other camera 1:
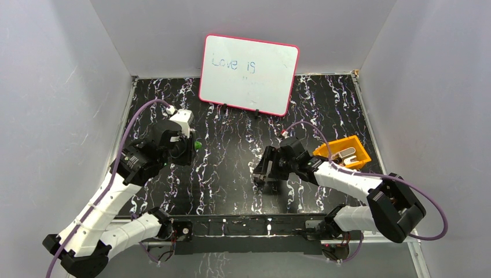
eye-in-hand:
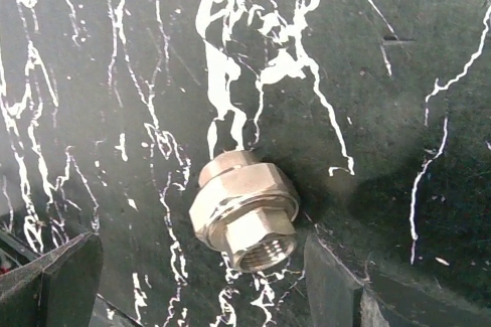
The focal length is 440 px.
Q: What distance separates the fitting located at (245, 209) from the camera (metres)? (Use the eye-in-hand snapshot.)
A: 0.158
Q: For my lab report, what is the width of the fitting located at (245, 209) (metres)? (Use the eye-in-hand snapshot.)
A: 0.048
